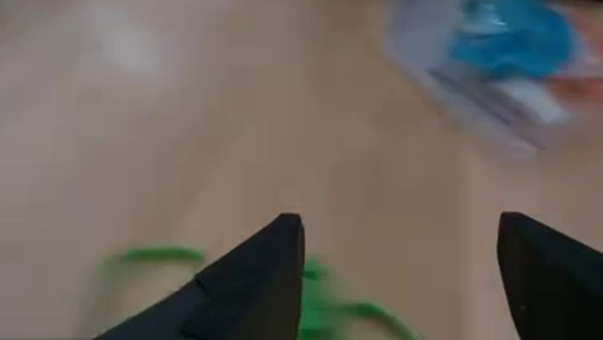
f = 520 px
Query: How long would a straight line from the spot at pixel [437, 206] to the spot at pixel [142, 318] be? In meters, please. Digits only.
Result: 0.206
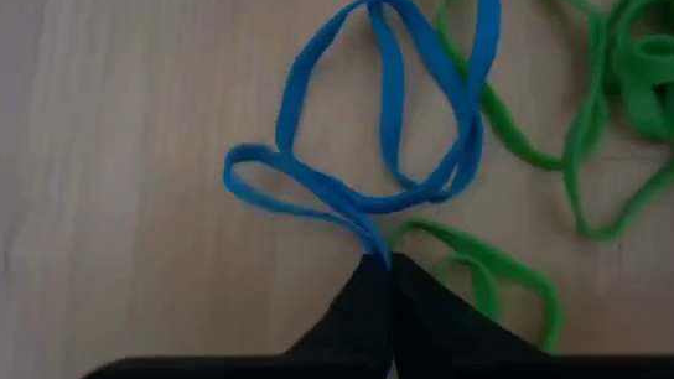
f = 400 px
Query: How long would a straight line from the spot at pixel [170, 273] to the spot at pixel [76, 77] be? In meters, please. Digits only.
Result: 0.071
